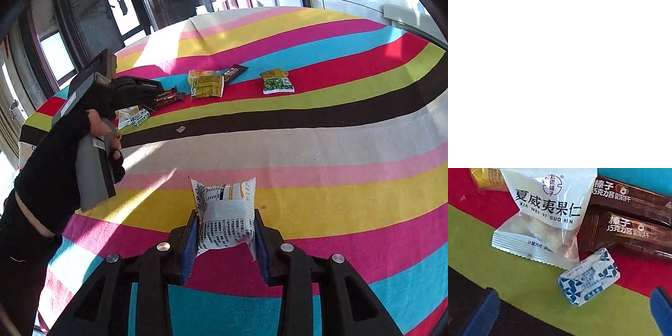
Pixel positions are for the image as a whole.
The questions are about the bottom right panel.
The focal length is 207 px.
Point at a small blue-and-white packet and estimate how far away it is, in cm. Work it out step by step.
Pixel: (588, 276)
Edges: (564, 294), (614, 261)
Apparent span = sqrt((614 - 564)^2 + (294 - 261)^2) = 60 px
Real span ≈ 3.6 cm
Depth = focal length * real span / apparent span = 207 * 3.6 / 60 = 12.4 cm
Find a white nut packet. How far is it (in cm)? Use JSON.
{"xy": [546, 212], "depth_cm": 12.2}
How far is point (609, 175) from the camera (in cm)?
16.8
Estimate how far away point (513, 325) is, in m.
0.112
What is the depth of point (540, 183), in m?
0.117
